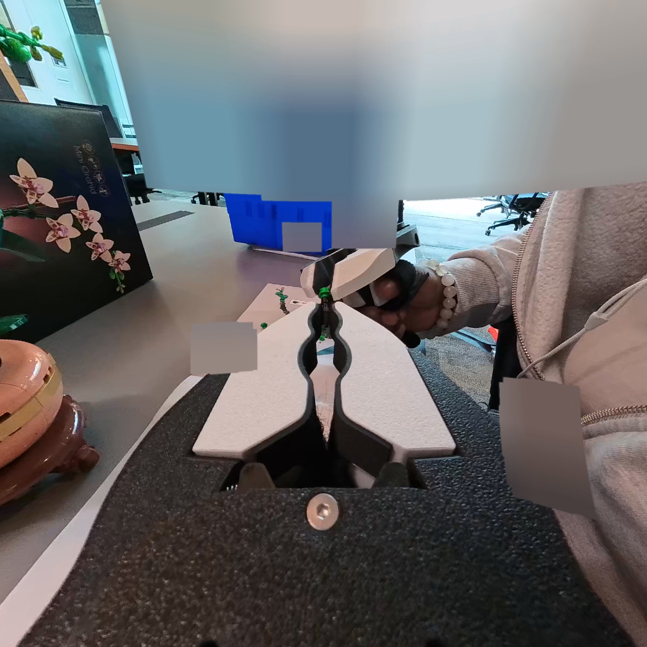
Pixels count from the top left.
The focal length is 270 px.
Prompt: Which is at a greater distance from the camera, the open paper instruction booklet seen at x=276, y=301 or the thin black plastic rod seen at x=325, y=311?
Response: the open paper instruction booklet

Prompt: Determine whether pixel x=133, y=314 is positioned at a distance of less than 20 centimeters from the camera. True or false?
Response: false

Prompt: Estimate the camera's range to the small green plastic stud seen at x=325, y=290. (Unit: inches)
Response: 5.5 inches

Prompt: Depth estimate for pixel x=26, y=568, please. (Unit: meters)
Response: 0.130 meters

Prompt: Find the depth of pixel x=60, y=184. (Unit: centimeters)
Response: 25.7 centimeters

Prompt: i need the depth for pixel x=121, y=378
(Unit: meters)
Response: 0.232 meters

